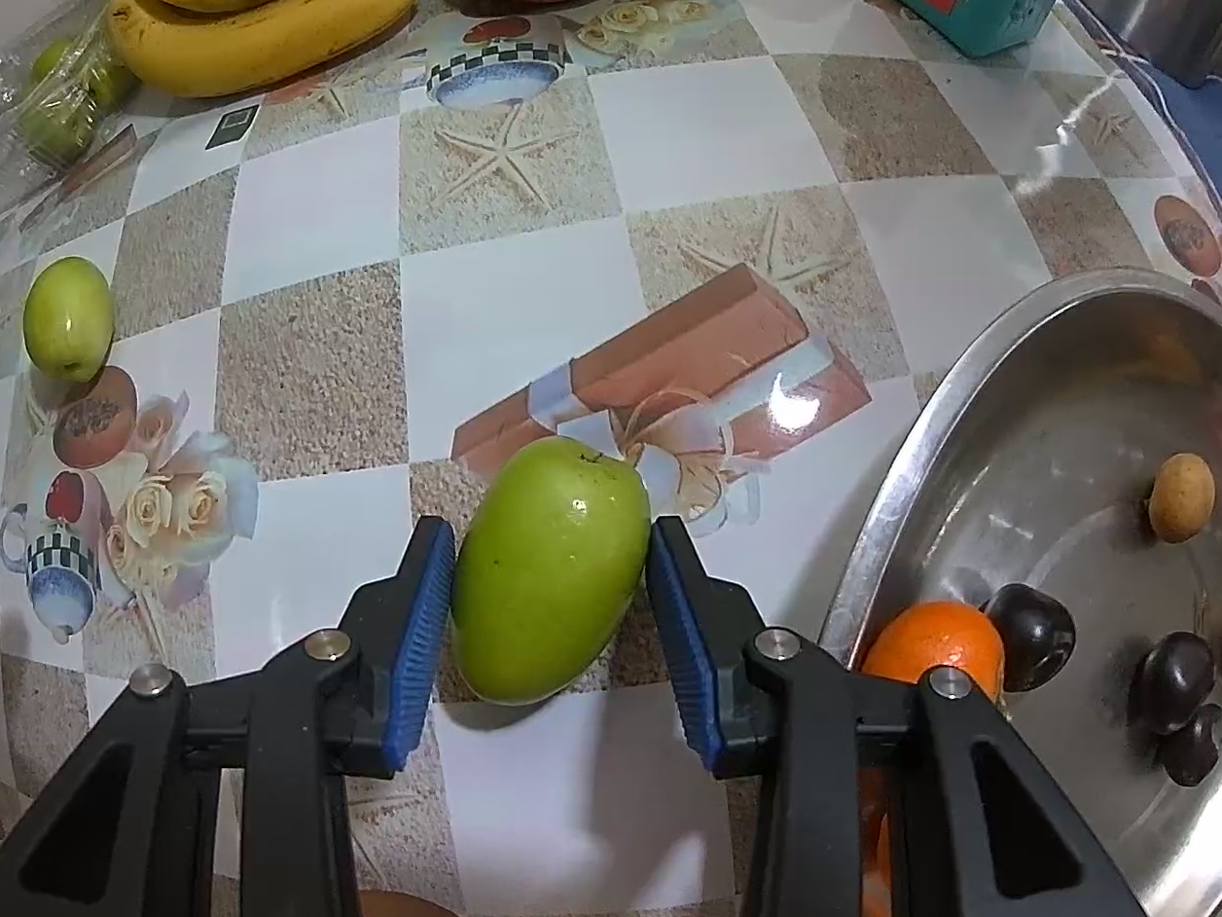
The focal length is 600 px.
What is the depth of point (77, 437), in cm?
17.5
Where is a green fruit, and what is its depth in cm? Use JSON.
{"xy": [555, 547], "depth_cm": 10.6}
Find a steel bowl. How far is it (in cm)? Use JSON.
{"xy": [1024, 473], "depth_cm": 12.0}
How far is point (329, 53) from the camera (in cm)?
20.8
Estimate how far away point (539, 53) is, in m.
0.196
